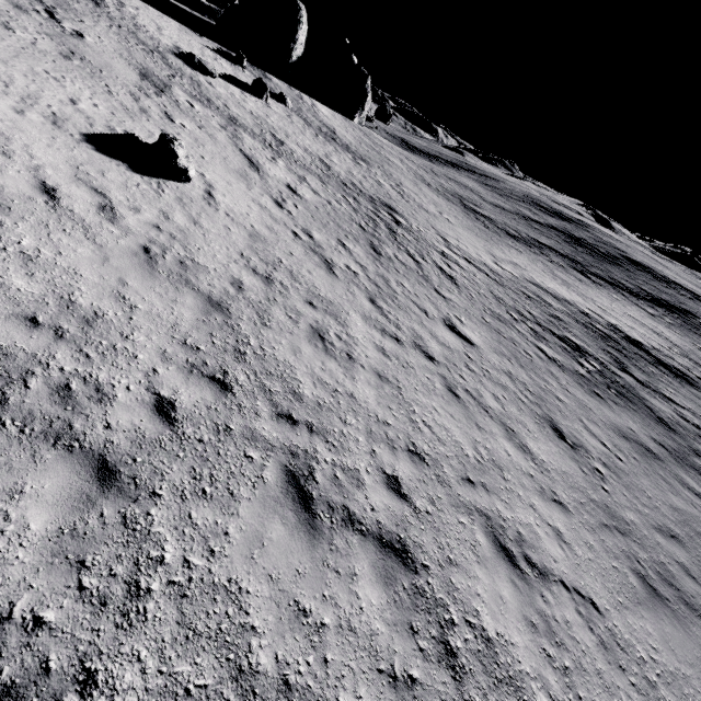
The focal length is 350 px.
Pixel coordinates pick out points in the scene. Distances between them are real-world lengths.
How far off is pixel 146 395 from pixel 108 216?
16.3 feet

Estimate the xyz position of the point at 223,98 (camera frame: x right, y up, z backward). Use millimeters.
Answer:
(-7715, 15397, -21375)

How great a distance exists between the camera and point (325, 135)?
32.5 metres

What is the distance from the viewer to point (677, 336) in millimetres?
29969

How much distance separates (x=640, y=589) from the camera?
295 inches

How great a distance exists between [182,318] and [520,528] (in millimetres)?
8009

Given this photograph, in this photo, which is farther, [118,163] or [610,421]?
[610,421]

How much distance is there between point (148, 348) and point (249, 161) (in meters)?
12.9

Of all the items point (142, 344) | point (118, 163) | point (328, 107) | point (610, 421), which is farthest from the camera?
point (328, 107)

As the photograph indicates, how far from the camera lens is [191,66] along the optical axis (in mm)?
21953

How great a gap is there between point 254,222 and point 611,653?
43.6 ft

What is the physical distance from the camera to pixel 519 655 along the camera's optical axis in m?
5.23

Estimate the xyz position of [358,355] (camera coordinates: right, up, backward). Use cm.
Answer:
(21, -13, -901)

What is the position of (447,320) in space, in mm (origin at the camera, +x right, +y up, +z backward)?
(3779, 1174, -13664)

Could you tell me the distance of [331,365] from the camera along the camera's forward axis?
8.13 meters

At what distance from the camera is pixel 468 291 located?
17.8 m

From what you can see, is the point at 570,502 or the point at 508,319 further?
the point at 508,319

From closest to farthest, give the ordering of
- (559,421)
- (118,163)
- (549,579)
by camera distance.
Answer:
(549,579) → (118,163) → (559,421)

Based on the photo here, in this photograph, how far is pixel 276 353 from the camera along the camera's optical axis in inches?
294

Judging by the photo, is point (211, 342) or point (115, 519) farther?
point (211, 342)

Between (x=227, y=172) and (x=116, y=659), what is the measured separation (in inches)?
557

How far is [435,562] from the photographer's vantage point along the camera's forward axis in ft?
18.7

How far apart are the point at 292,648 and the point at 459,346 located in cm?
1015
